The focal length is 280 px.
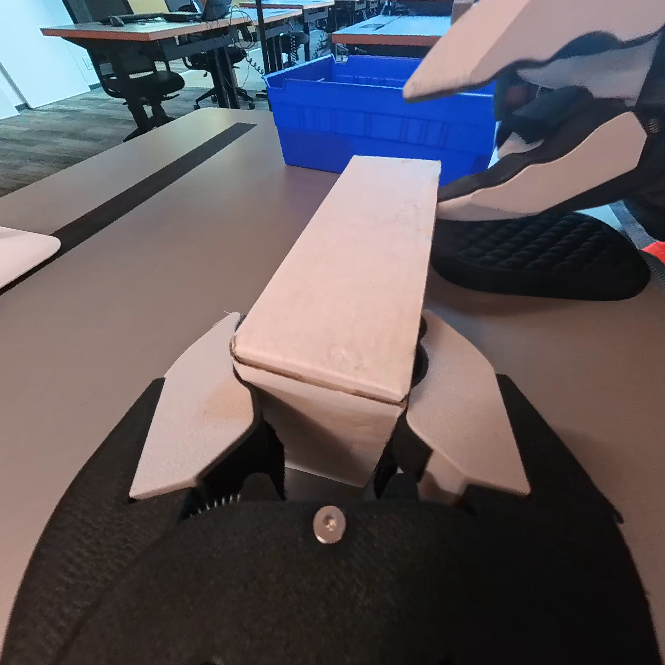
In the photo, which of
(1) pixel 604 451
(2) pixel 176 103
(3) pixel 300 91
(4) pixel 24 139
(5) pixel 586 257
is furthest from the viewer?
(2) pixel 176 103

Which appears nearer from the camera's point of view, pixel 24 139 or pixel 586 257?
pixel 586 257

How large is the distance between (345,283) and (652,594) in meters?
0.191

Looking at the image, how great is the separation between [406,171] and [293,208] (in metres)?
0.233

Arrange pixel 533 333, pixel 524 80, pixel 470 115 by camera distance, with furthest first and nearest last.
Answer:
pixel 470 115
pixel 533 333
pixel 524 80

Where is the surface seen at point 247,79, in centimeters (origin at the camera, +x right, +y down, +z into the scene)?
(-110.5, -330.0, 363.9)

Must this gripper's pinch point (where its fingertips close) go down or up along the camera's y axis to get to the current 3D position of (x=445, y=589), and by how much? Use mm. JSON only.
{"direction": "down", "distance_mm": 48}

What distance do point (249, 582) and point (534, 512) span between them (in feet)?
0.175

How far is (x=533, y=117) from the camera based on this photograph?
13.1 cm

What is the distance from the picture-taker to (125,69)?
1768mm

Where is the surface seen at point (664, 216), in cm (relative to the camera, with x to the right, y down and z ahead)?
(26.9, -9.4, 22.6)

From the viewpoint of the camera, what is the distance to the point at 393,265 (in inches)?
3.89

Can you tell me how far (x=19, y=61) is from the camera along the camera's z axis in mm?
3158

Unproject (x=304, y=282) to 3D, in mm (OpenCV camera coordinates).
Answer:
(-9, -17, 93)

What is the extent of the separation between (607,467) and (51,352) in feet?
1.225

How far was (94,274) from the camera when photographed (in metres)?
0.269

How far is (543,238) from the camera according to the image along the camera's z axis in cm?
26.0

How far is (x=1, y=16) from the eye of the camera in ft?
9.731

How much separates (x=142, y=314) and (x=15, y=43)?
5444 millimetres

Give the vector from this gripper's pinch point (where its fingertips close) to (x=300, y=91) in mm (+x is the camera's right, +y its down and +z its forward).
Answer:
(-39, -285, 197)

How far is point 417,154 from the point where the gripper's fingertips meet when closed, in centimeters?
31.0

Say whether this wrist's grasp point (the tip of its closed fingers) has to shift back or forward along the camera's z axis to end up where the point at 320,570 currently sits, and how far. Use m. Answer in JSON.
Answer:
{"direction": "back", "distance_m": 0.100}

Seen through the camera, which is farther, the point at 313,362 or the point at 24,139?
the point at 24,139

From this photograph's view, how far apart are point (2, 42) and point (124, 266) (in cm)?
529.8

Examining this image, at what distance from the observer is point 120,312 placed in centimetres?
23.6

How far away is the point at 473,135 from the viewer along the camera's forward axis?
1.002 ft

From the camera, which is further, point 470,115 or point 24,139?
point 24,139
